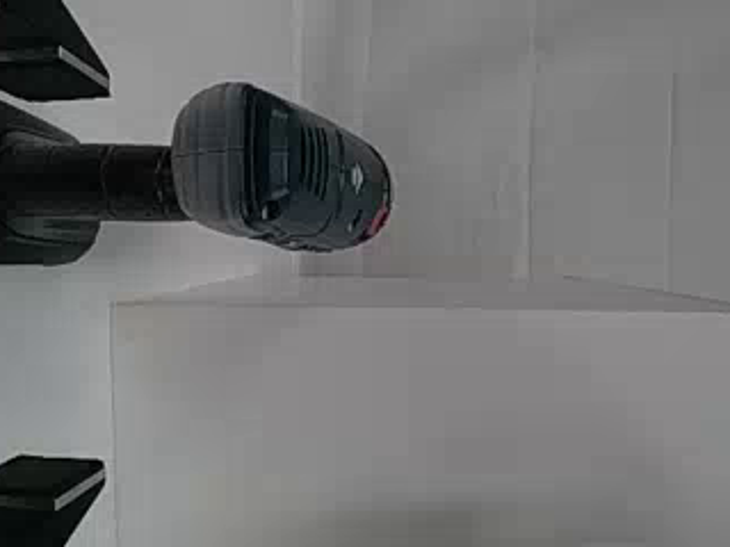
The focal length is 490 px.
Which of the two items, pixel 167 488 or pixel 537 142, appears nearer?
pixel 167 488

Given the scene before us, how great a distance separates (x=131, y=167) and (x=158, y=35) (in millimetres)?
263

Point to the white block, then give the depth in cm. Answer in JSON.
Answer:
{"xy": [455, 420], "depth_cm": 29.3}

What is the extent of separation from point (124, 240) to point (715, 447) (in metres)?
0.379

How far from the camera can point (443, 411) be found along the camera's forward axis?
29.3 cm

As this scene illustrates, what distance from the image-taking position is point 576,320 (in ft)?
0.938

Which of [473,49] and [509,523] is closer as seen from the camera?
[509,523]

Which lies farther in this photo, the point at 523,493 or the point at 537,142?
the point at 537,142

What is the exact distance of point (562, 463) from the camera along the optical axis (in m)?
0.290

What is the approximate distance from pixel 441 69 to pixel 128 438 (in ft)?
2.519

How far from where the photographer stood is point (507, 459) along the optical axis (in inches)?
11.50

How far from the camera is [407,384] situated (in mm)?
294

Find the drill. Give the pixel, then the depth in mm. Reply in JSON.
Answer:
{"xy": [284, 169], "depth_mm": 138}

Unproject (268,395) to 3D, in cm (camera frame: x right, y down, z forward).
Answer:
(-6.0, 7.5, 29.8)

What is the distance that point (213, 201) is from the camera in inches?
5.32

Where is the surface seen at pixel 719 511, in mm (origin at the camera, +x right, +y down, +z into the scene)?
(201, 135, 285)

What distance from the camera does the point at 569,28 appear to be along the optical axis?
0.840 m

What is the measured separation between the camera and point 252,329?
29.8 centimetres

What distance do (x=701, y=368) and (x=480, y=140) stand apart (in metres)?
0.640
